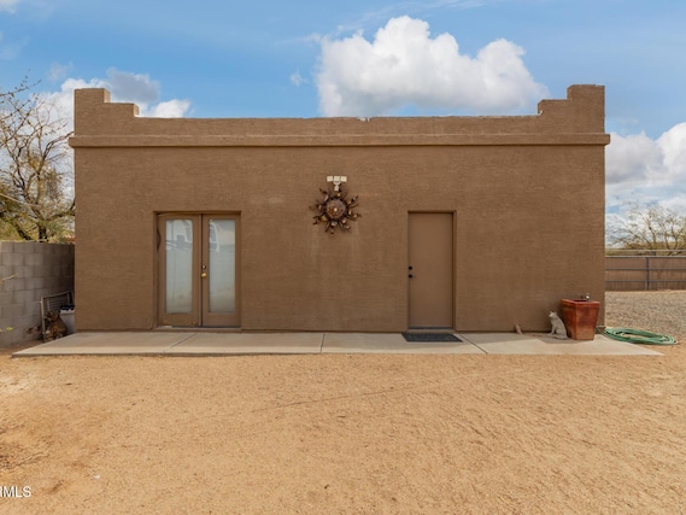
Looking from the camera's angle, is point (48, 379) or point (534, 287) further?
point (534, 287)

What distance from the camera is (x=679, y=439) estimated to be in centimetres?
352

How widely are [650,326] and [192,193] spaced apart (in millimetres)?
9515

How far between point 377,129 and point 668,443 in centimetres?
591

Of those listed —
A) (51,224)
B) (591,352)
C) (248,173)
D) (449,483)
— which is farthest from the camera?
(51,224)

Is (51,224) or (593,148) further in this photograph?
(51,224)

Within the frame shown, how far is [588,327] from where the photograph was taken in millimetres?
7080

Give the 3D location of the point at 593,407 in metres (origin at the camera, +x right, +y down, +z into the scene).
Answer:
(2.51, 1.50, 4.22)

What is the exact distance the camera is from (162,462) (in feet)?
9.92

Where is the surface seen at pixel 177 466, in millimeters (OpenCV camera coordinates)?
(-1200, 1513, 2972)

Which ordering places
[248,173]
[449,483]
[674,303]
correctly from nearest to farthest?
[449,483]
[248,173]
[674,303]

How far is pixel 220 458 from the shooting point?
3085mm

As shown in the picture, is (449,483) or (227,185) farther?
(227,185)

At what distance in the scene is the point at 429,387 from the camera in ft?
15.6

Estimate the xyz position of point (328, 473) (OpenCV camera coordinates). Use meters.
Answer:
(-0.10, 1.52, 2.92)

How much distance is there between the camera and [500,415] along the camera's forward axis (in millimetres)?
3966

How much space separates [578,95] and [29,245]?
10.3 meters

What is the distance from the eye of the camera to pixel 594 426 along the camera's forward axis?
375 centimetres

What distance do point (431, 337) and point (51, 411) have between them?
541cm

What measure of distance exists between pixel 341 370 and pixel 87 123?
21.0 feet

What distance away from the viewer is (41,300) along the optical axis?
7.63 meters

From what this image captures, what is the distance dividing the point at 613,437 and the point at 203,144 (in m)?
7.07

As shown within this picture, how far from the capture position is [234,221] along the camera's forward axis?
25.1 feet
